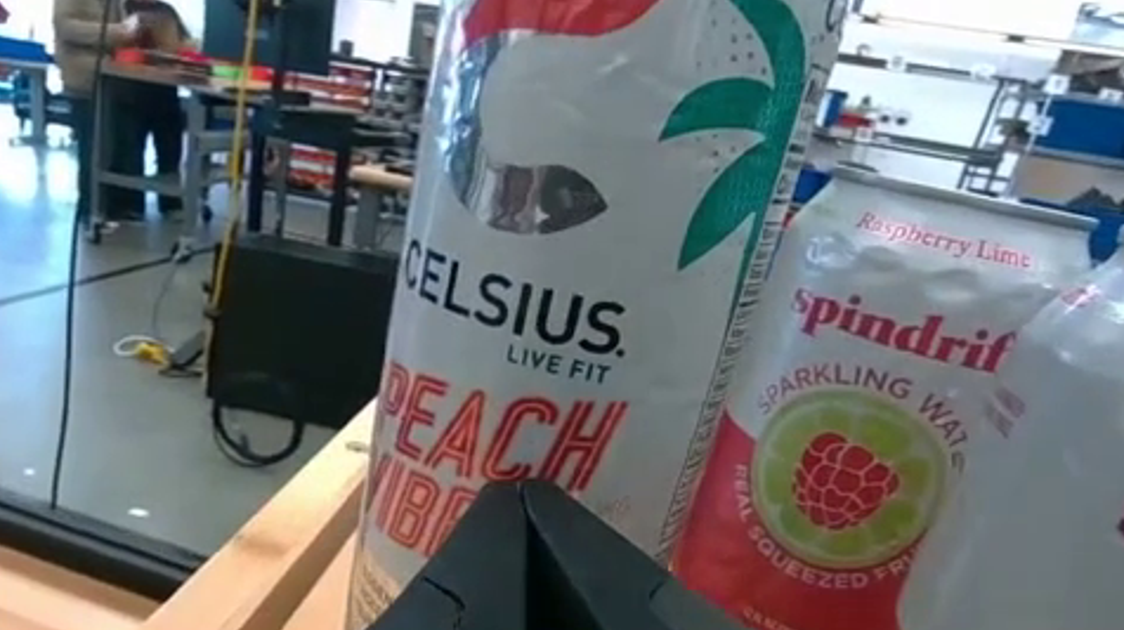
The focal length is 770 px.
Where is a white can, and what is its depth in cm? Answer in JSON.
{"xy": [636, 57], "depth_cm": 9.3}
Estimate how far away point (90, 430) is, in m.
2.281
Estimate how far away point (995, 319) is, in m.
0.156
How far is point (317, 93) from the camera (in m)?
3.212
